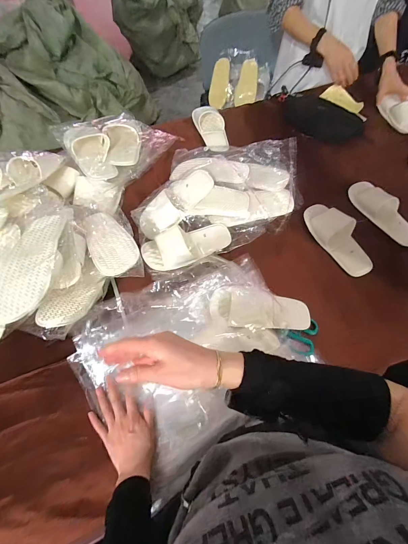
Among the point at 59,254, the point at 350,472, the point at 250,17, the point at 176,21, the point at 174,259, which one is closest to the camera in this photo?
the point at 350,472

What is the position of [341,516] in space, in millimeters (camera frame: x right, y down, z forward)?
(104, 185, 197)

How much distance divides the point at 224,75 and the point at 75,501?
173.7 centimetres

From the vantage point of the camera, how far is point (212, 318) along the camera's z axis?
0.578m

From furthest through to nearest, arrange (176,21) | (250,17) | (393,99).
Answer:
(176,21)
(250,17)
(393,99)

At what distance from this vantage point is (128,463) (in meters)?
0.453

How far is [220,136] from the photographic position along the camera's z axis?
34.90 inches

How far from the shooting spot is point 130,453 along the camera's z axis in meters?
0.462

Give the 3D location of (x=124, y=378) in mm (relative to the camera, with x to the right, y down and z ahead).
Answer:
(-90, 121, 297)

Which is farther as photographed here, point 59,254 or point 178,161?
point 178,161

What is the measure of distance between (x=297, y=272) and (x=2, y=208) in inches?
28.87

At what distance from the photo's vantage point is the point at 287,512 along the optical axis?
0.212 metres

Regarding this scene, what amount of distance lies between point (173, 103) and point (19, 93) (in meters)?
1.248

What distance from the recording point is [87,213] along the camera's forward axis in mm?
653

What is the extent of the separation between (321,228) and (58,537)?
0.849 m

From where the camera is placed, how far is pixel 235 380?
11.21 inches

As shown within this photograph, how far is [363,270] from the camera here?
0.660 meters

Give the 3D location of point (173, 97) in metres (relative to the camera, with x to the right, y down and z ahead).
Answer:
(-0.261, -1.476, 2.208)

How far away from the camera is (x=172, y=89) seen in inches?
85.60

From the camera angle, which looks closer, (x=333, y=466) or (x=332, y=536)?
(x=332, y=536)

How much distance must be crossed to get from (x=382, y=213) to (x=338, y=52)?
0.556 m

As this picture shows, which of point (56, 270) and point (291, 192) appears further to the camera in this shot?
point (291, 192)

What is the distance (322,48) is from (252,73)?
60.1 centimetres
